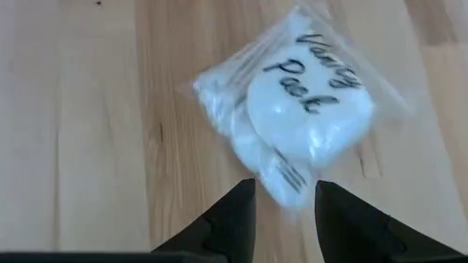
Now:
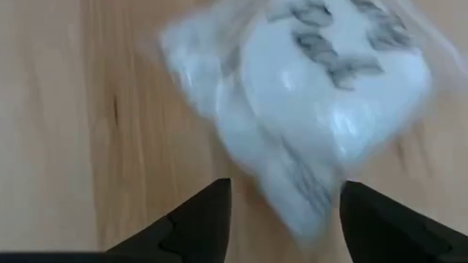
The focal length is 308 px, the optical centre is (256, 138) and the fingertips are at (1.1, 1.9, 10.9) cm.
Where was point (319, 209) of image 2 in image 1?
[299, 190]
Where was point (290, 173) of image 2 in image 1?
[280, 168]
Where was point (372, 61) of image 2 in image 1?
[331, 94]
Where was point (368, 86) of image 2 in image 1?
[329, 111]
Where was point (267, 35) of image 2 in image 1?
[263, 82]
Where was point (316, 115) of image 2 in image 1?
[296, 131]
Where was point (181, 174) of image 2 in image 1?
[206, 175]
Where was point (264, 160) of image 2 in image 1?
[263, 161]
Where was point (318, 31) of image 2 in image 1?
[295, 76]
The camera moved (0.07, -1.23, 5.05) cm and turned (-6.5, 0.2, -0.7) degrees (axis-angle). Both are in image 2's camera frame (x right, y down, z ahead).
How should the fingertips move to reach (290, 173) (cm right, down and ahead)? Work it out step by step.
Same point in image 1: (280, 168)
Lens distortion: small
Corrected for the turn = (280, 168) rotated by (6.5, -0.2, 0.7) degrees = (279, 133)
Disparity in y = 133 - 173 = -40 px
Pixels from centre = 133 - 138 = -5 px
Depth = (focal length * move down - pixels from centre * move ahead) / disparity = (308 * (-1.23) - (-5) * 5.05) / (-40) = (-378.84 - (-25.25)) / (-40) = -353.59 / (-40) = 8.8 cm
Right of the camera = (x - centre x) * depth / focal length = (290 - 256) * 8.8 / 308 = 1.0 cm
Down from the camera = (y - centre y) * depth / focal length = (173 - 138) * 8.8 / 308 = 1.0 cm
From the fingertips = (right, down, depth) - fingertips = (1.0, 1.0, 8.8) - (1.1, 1.9, 10.9) = (-0.1, -0.9, -2.1) cm
Would closing now pinch that exact spot? maybe
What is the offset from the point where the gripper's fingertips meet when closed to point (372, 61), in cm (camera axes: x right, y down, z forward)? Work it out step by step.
Same point in image 1: (331, 94)
Lens distortion: small
Corrected for the turn = (331, 94) rotated by (6.5, -0.2, 0.7) degrees = (332, 59)
Disparity in x = 332 - 372 = -40 px
Pixels from centre = 332 - 256 = 76 px
Depth = (focal length * move right - pixels from centre * move ahead) / disparity = (308 * 0.07 - 76 * 5.05) / (-40) = (21.56 - 383.8) / (-40) = -362.24 / (-40) = 9.1 cm
Right of the camera = (x - centre x) * depth / focal length = (372 - 256) * 9.1 / 308 = 3.4 cm
Down from the camera = (y - centre y) * depth / focal length = (61 - 138) * 9.1 / 308 = -2.3 cm
From the fingertips = (right, down, depth) - fingertips = (3.4, -2.3, 9.1) - (1.1, 1.9, 10.9) = (2.3, -4.2, -1.8) cm
Would closing now pinch that exact spot? no
